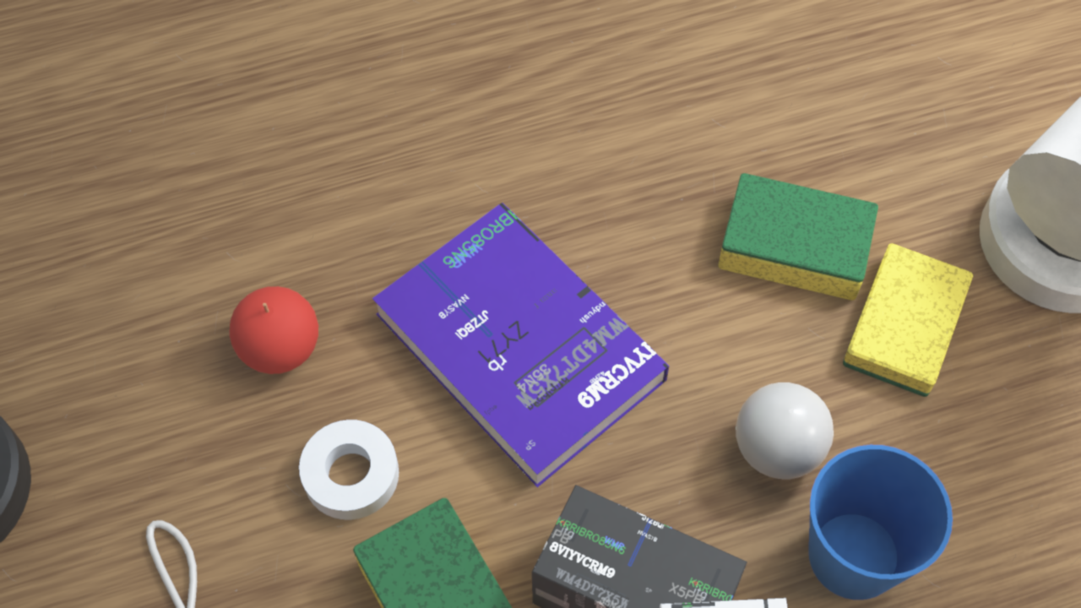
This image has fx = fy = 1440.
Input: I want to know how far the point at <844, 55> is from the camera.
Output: roughly 1193mm
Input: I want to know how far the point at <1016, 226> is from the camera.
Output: roughly 1074mm
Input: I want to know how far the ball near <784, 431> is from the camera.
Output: roughly 967mm
